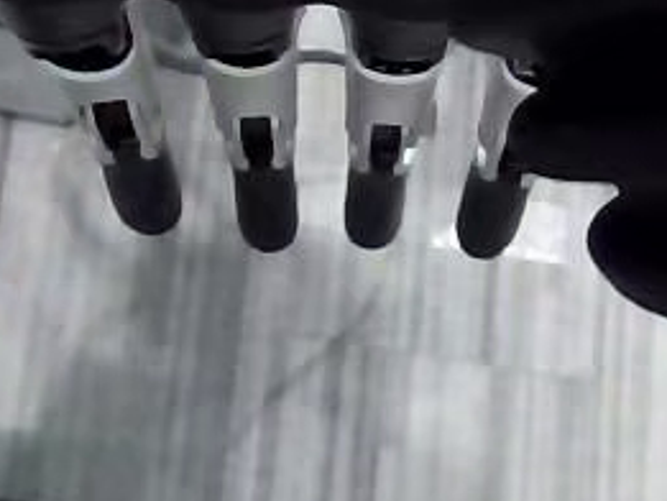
Which is farther out, point (267, 139) or point (356, 57)? Answer in a sentence. Point (267, 139) lies farther out.
What is the distance between the camera and point (57, 384)? Give it in centimeters. Answer in a sentence. The depth is 56.3 cm.
Please determine how far apart point (389, 297) and point (267, 139) are. Give it in centimeters. Tell me briefly. Close to 50.9 cm.
What's the range from the camera to point (208, 228)? Give it in centimeters. Answer in a sentence. It's 63.0 cm away.
